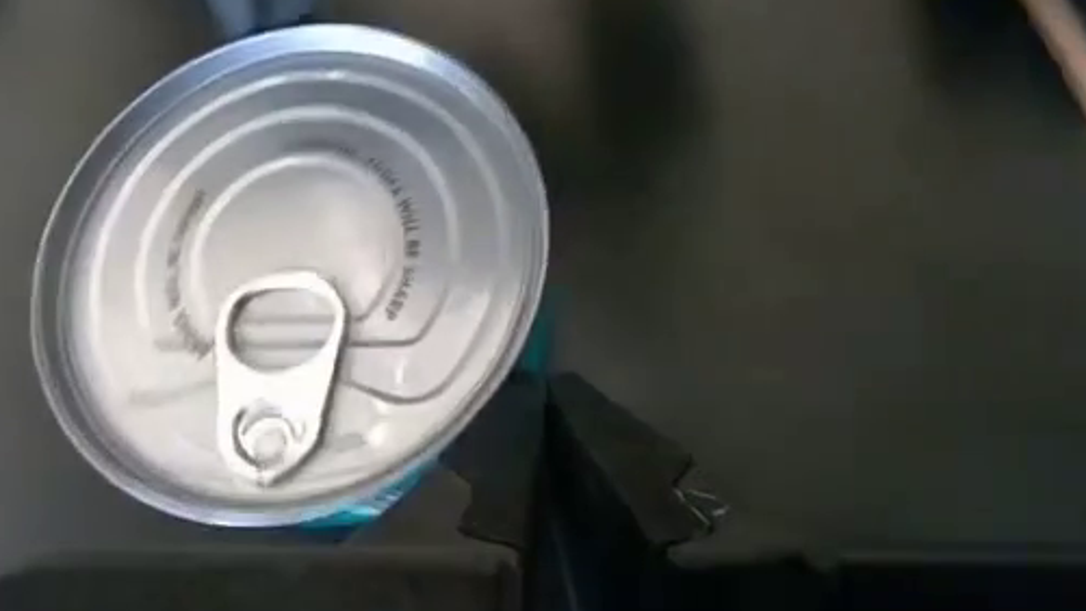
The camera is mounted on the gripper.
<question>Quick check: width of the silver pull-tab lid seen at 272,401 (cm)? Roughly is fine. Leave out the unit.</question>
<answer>2</answer>
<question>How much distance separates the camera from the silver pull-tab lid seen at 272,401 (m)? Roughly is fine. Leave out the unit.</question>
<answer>0.11</answer>
